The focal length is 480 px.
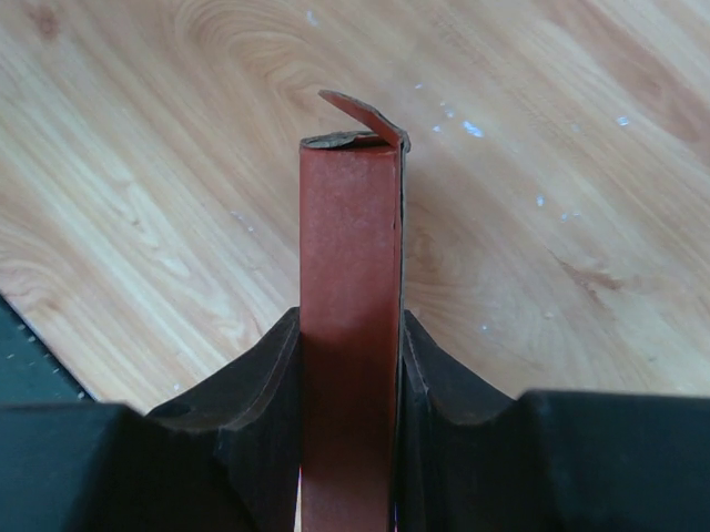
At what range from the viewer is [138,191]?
0.21 metres

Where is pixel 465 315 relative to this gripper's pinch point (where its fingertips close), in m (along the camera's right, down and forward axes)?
(0.053, 0.003, 0.044)

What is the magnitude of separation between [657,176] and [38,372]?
28.8 centimetres

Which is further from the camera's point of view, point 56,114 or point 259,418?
point 56,114

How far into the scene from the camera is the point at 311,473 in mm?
117

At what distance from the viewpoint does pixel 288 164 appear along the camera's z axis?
0.20m

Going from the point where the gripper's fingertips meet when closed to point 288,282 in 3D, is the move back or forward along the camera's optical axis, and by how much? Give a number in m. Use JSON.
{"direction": "forward", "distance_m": 0.056}

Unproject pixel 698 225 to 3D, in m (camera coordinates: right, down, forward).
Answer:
(0.125, -0.015, 0.174)

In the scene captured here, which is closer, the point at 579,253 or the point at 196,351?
the point at 579,253

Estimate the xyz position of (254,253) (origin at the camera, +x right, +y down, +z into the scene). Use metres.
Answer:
(-0.044, -0.006, 0.207)

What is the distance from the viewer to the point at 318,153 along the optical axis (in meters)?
0.11

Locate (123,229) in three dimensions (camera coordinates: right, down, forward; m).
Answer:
(-0.107, -0.017, 0.217)

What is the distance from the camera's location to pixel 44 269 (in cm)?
22.7

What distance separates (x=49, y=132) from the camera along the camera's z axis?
21.9 cm

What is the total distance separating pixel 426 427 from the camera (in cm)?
6.2

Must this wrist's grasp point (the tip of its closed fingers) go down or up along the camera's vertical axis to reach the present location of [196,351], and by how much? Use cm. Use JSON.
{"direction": "down", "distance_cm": 2.2}

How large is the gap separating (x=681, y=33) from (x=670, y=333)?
108 mm

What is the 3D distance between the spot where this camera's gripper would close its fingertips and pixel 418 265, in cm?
5.9

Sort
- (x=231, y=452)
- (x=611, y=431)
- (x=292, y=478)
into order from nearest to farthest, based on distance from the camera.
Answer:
(x=611, y=431)
(x=231, y=452)
(x=292, y=478)

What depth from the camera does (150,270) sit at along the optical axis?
0.22m

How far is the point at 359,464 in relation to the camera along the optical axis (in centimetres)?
11.4

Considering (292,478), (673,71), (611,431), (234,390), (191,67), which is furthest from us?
(191,67)

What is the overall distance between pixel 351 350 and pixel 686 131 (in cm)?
15.1

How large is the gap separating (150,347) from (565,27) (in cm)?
22.0

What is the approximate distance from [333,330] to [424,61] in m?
0.12

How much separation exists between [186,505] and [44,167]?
8.94 inches

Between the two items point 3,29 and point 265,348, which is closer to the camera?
point 265,348
